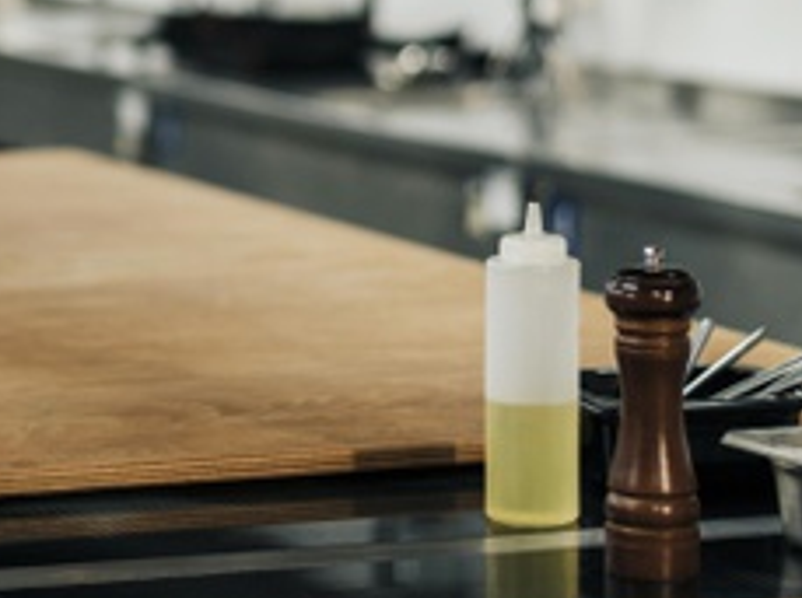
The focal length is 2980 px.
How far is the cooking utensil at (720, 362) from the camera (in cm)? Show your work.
Endpoints: (682, 394), (765, 329)
Real span ≈ 7.9 cm
Span in the image = sqrt((765 - 682)^2 + (394 - 329)^2) = 105 px
Depth = focal length * real span / span in the image = 2980 * 7.9 / 105 = 224.2 cm
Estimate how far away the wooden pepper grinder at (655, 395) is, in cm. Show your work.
Endpoints: (651, 246), (653, 585)
Real span ≈ 22.1 cm
Span in the image = sqrt((653 - 651)^2 + (585 - 246)^2) = 339 px
Depth = focal length * real span / span in the image = 2980 * 22.1 / 339 = 194.3 cm
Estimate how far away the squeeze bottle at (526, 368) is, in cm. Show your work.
Endpoints: (532, 202), (530, 529)
Real span ≈ 22.6 cm
Span in the image = sqrt((532 - 530)^2 + (529 - 202)^2) = 327 px
Depth = focal length * real span / span in the image = 2980 * 22.6 / 327 = 206.0 cm
